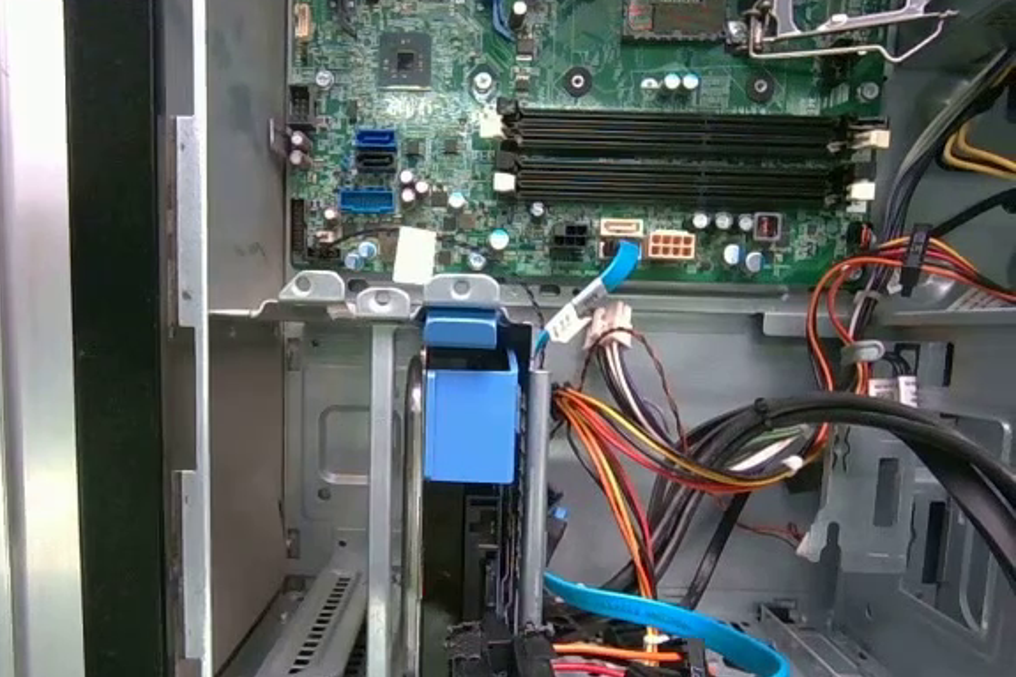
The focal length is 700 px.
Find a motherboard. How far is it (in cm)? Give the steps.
Position in the image: (539, 119)
Opposite edges: (287, 122), (884, 130)
Size in pixels = √((884 - 287)² + (130 - 122)²) = 597 px
Physical size ≈ 23.4 cm
Distance from the camera = focal length · physical size / size in pixels = 700 · 23.4 / 597 = 27.4 cm
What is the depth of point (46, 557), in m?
0.333
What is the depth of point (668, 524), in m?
0.257
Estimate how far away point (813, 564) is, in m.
0.317
